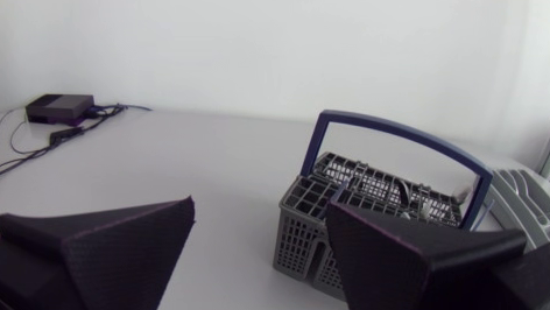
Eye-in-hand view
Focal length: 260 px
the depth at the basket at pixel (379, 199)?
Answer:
The depth is 11.9 inches.
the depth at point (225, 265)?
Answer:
The depth is 13.2 inches.
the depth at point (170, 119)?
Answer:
The depth is 27.6 inches.
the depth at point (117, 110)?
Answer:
The depth is 27.2 inches.
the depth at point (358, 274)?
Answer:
The depth is 2.9 inches.
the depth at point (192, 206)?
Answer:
The depth is 4.3 inches.
